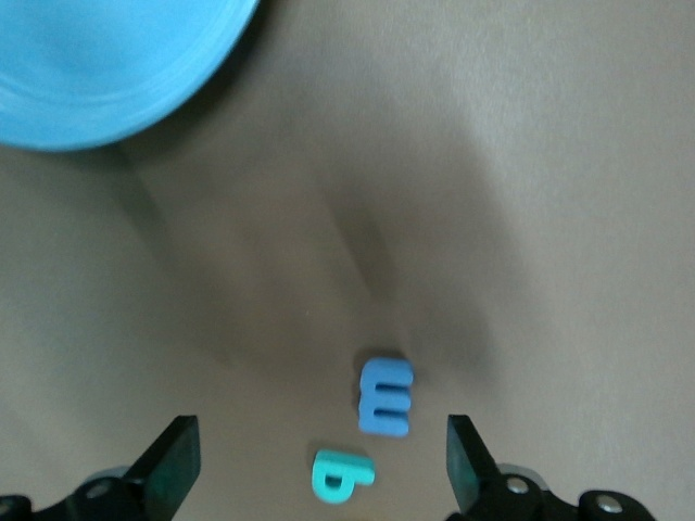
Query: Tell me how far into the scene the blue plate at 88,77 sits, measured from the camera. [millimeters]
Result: roughly 167 mm
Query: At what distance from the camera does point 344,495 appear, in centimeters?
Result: roughly 21.6 cm
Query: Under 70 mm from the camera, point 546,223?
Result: no
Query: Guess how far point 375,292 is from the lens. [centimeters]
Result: roughly 18.9 cm
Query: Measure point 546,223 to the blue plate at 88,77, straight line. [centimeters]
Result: roughly 19.4 cm
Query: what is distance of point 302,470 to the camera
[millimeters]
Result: roughly 224 mm
